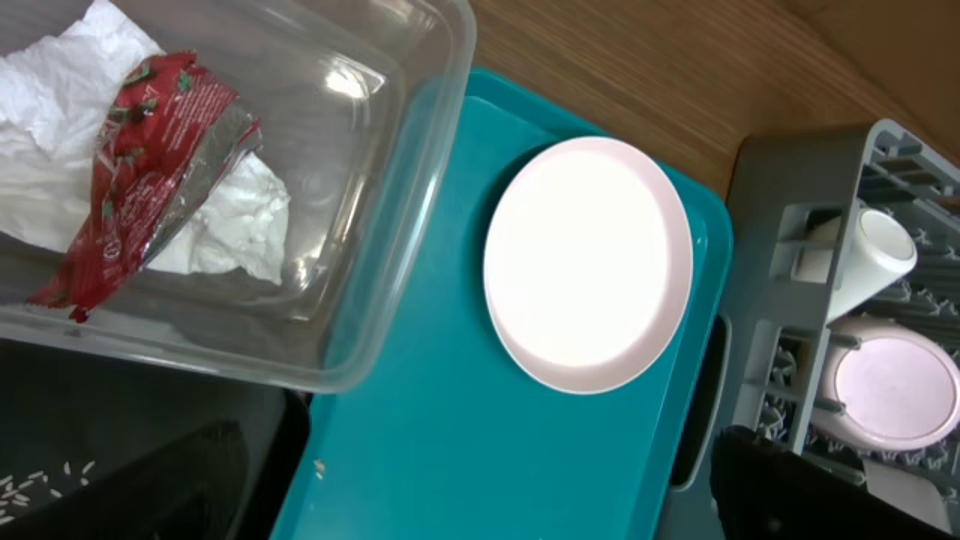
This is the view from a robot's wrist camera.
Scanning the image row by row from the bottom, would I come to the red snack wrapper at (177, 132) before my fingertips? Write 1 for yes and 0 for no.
0.
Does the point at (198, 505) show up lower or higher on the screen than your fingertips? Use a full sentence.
In the shot, the point at (198, 505) appears lower than the fingertips.
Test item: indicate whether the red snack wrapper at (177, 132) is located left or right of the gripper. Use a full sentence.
Aligning the TCP with the red snack wrapper at (177, 132) requires a shift to the left.
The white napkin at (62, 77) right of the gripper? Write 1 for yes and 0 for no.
0
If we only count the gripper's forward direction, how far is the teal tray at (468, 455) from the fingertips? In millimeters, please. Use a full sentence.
Along the gripper's pointing direction, the teal tray at (468, 455) lies ahead of the fingertips by 184 millimeters.
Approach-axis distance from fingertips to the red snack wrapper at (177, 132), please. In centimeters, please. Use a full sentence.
Moving straight along its axis, the tool tip reaches the level of the red snack wrapper at (177, 132) after 14.6 centimeters.
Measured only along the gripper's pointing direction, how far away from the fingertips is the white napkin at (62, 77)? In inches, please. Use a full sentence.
In the gripper's forward direction, the gap from the tips to the white napkin at (62, 77) measures 6.3 inches.
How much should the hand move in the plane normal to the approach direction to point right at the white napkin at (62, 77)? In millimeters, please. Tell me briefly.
Move the gripper 188 millimeters left and 55 millimeters up.
